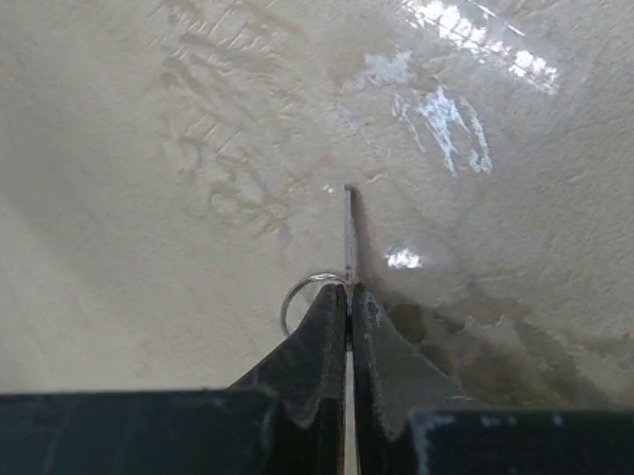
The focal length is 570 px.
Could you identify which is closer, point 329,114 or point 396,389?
point 396,389

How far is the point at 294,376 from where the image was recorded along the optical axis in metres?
0.09

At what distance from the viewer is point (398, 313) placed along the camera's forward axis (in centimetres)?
15.2

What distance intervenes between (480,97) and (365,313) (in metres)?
0.06

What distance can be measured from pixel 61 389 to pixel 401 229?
0.16m

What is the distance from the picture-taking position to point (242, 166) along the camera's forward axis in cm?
17.6

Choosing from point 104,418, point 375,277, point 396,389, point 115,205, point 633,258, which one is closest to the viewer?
point 104,418

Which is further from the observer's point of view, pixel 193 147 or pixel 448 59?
pixel 193 147

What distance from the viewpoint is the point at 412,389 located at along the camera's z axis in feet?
0.26

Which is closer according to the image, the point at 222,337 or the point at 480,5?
the point at 480,5

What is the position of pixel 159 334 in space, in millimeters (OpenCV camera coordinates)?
(-54, 34, 201)

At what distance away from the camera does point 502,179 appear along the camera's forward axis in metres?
0.13

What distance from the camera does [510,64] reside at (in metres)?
0.13

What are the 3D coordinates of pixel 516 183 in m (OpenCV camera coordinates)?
(0.048, -0.013, 0.132)

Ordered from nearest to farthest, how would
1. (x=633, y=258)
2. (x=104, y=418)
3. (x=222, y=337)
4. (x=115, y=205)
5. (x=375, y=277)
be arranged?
(x=104, y=418) < (x=633, y=258) < (x=375, y=277) < (x=222, y=337) < (x=115, y=205)

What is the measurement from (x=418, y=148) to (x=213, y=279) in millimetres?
80

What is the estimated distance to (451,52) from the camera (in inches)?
5.44

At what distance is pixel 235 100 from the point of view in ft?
0.57

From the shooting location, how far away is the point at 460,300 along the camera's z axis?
0.465 ft

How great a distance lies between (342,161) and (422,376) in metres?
0.08

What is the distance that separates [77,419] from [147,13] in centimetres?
18.5

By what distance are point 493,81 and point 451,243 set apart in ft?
0.14

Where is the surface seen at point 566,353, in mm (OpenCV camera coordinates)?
(59, 27, 129)
